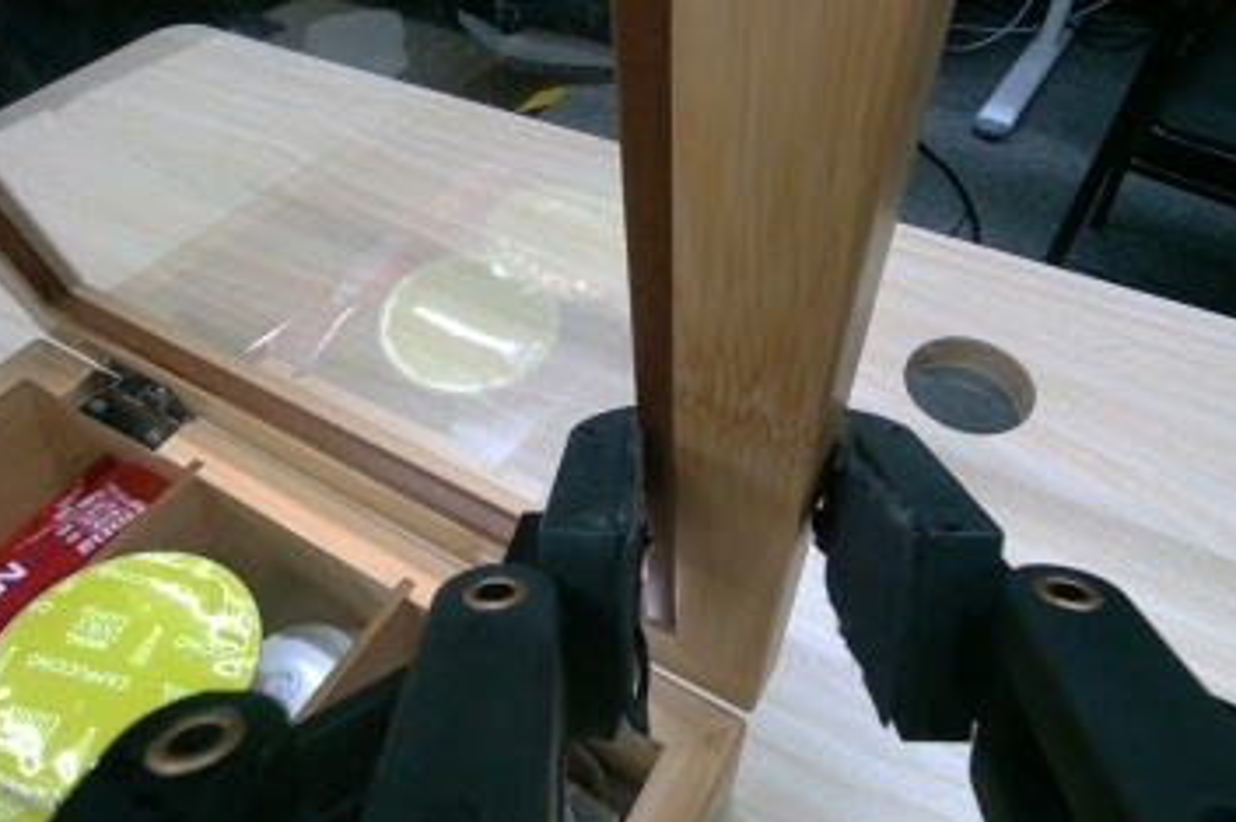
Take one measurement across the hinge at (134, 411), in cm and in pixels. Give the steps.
Physical span: about 1.6 cm
Edge pixels: (123, 431), (153, 379)
Span in pixels = sqrt((153 - 123)^2 + (431 - 379)^2) = 60 px
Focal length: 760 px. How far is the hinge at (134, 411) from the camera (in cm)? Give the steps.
Distance = focal length * physical span / span in pixels = 760 * 1.6 / 60 = 20.3 cm
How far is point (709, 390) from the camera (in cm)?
8.4
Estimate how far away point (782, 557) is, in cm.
9.7
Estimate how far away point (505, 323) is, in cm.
32.4
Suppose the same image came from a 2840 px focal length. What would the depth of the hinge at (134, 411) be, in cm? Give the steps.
Distance = focal length * physical span / span in pixels = 2840 * 1.6 / 60 = 75.7 cm
